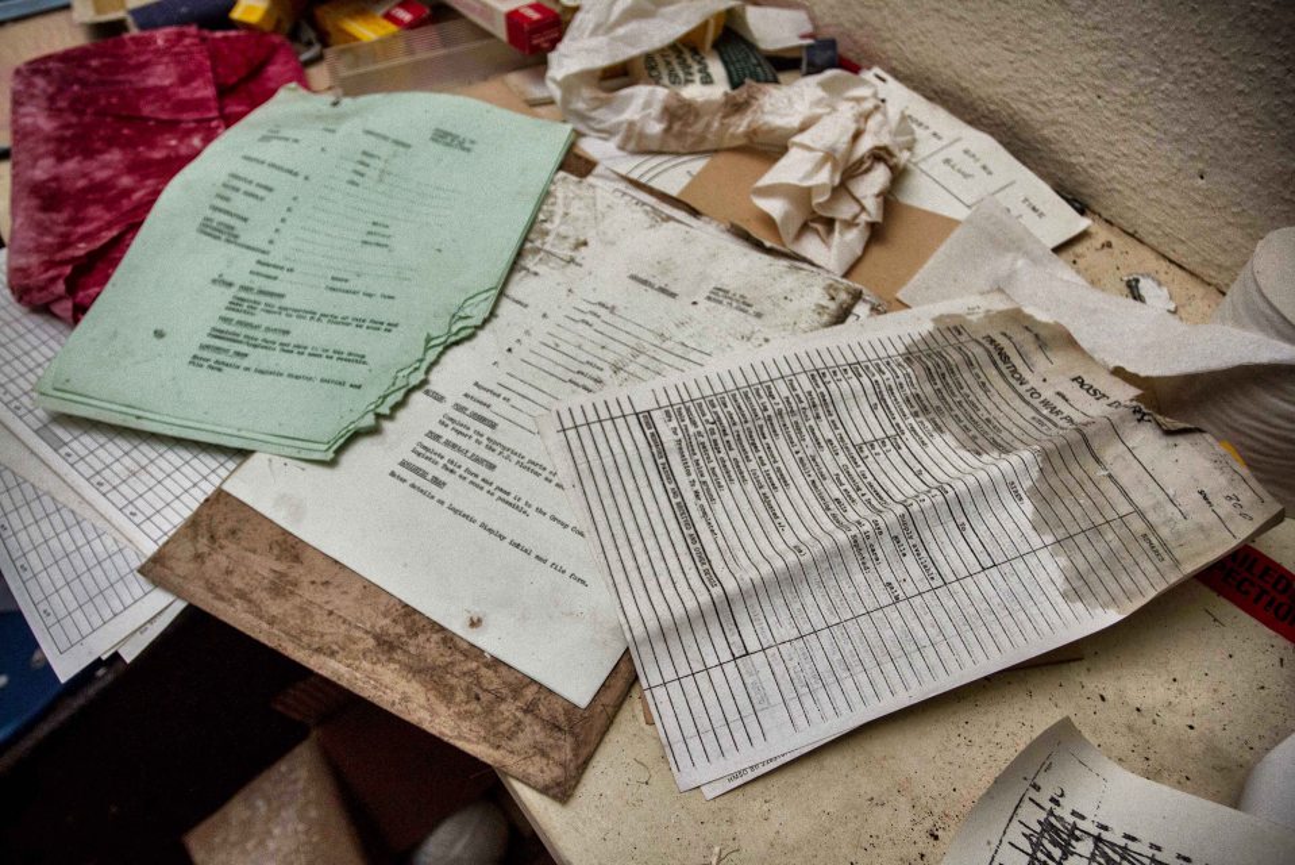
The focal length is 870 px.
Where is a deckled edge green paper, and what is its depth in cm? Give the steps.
Pixel: (366, 416)
Edges: (46, 408), (569, 149)
Span in pixels = √((569 − 46)² + (408 − 149)²) = 584 px
Actual span ≈ 28.1 cm
Distance = focal length × actual span ÷ span in pixels = 870 × 28.1 ÷ 584 = 41.9 cm
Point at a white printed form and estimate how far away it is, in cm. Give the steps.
Pixel: (882, 522)
Edges: (601, 565), (1228, 457)
Span in pixels = √((1228 − 601)² + (565 − 457)²) = 636 px
Actual span ≈ 27.5 cm
Distance = focal length × actual span ÷ span in pixels = 870 × 27.5 ÷ 636 = 37.6 cm
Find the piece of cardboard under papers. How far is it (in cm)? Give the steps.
Pixel: (380, 645)
Edges: (173, 535), (590, 754)
Span in pixels = √((590 − 173)² + (754 − 535)²) = 471 px
Actual span ≈ 19.6 cm
Distance = focal length × actual span ÷ span in pixels = 870 × 19.6 ÷ 471 = 36.2 cm
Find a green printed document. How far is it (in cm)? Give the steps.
Pixel: (308, 269)
Edges: (45, 407), (555, 123)
Span in pixels = √((555 − 45)² + (407 − 123)²) = 584 px
Actual span ≈ 31.5 cm
Distance = focal length × actual span ÷ span in pixels = 870 × 31.5 ÷ 584 = 46.9 cm
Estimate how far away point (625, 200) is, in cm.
51.7
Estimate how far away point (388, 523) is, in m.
0.39
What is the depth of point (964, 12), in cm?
53.4
